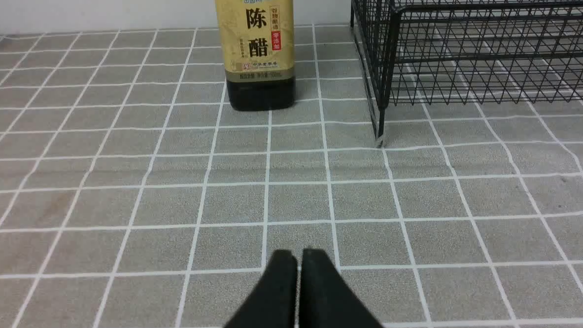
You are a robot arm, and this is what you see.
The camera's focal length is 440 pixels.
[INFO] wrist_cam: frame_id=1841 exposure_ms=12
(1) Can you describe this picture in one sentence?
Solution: A yellow container with Chinese writing and a black base stands near a black wire rack on a light tiled surface, with a dark gripper tip at the bottom edge.
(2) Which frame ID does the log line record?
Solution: The log line records frame ID 1841.
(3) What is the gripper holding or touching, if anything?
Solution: Nothing that can be seen.
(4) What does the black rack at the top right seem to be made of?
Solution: Metal wire.
(5) What is the Euclidean distance between the tall bottle @ column 259, row 48 and the point at column 226, row 161? Use a full sentence.
Solution: In the real scene, the tall bottle @ column 259, row 48 and the point at column 226, row 161 are separated by 99 mm, point to point.
(6) quick q: the tall bottle @ column 259, row 48 under 500 mm from the cam? (Y/N)
Solution: Y
